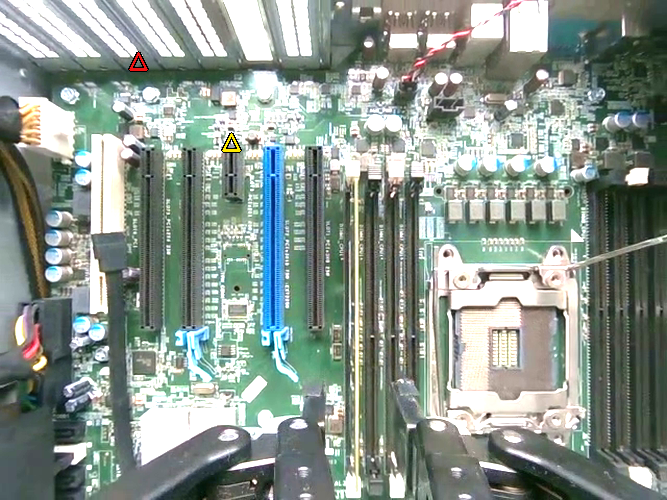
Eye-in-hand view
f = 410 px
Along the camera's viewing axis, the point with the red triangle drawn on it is 8 inches out.
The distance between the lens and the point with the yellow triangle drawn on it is 8 inches.
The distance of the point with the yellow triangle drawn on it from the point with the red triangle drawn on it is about 2 inches.
